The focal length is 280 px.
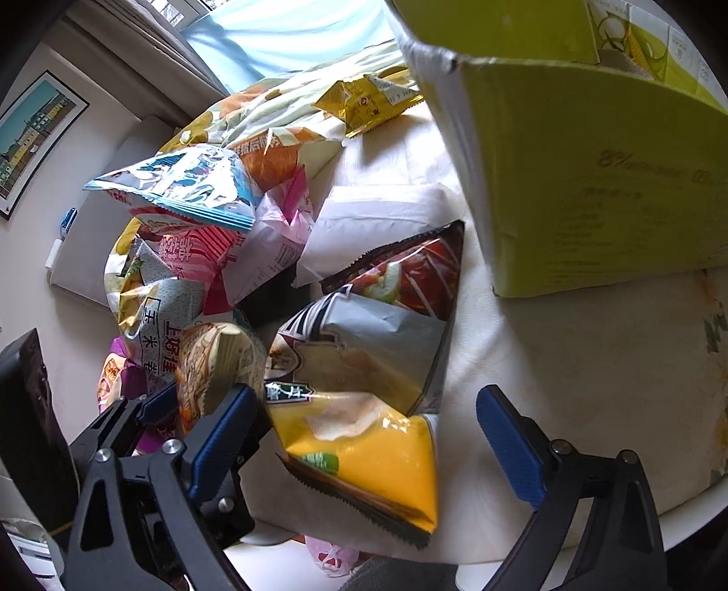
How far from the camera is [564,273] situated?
9.7 centimetres

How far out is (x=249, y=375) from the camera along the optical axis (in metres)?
0.113

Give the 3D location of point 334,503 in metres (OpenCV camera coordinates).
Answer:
(-0.017, 0.113, 0.133)

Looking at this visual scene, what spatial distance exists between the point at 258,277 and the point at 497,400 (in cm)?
15.8

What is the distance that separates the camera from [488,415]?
0.098 m

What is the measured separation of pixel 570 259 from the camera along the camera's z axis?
8.6cm

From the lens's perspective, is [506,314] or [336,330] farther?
[506,314]

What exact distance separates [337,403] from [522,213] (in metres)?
0.097

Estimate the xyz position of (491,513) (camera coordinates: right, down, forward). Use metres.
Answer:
(0.063, 0.101, 0.099)

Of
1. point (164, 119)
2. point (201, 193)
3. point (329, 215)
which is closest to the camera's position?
point (201, 193)

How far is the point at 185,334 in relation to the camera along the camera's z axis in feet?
0.436

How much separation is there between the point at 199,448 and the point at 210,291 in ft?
0.465

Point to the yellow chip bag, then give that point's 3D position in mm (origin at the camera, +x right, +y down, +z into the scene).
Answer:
[368, 459], at (2, 55, 91)

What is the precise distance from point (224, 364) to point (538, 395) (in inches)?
5.82

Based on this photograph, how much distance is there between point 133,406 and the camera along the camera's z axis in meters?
0.098

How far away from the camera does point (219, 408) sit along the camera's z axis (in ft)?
0.287

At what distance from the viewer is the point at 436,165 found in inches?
7.29

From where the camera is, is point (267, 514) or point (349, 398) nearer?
point (349, 398)
